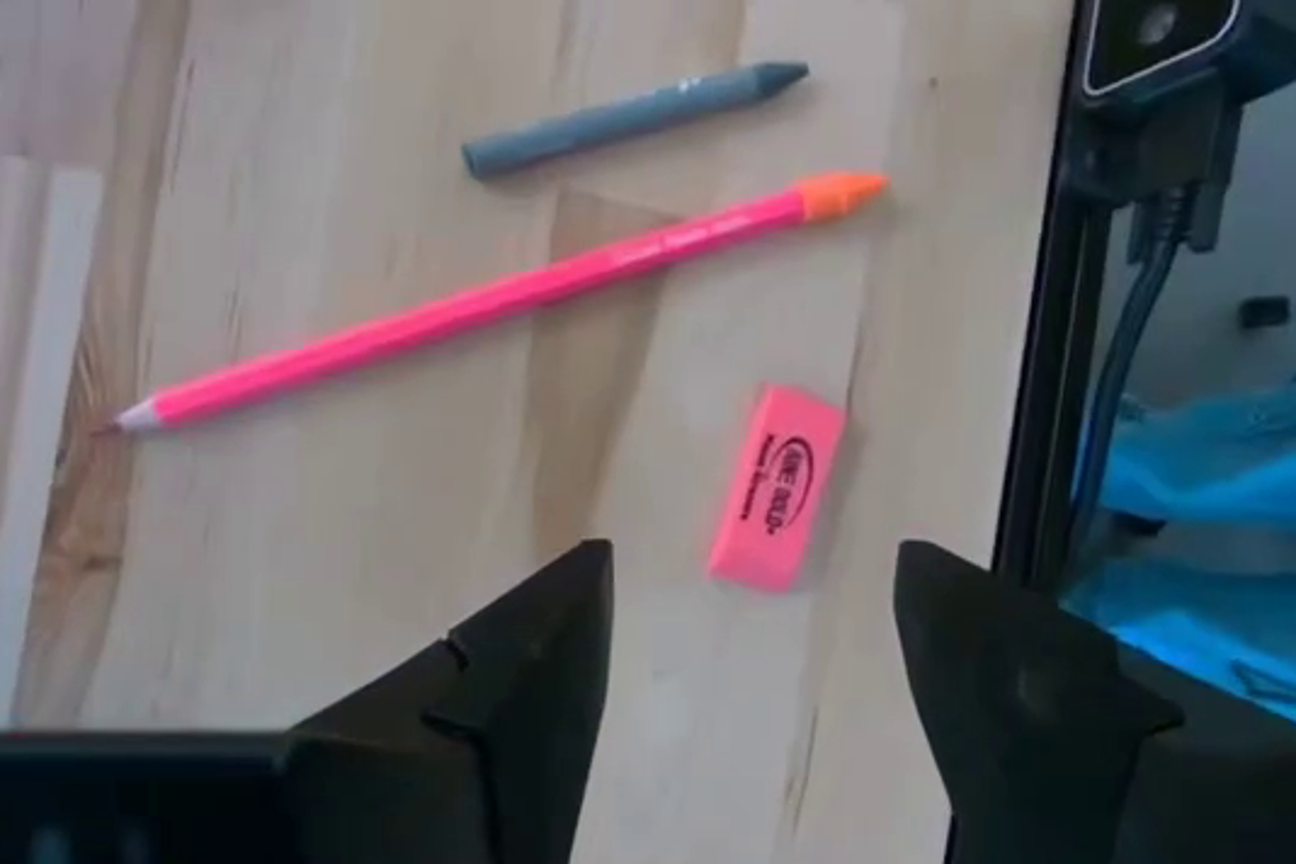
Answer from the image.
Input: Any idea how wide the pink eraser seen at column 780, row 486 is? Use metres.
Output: 0.023 metres
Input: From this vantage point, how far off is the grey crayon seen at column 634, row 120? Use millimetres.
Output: 190 millimetres
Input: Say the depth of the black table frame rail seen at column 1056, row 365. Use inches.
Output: 8.7 inches
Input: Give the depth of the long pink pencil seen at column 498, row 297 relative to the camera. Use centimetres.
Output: 18.3 centimetres
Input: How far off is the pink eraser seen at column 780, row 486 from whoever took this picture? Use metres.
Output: 0.199 metres
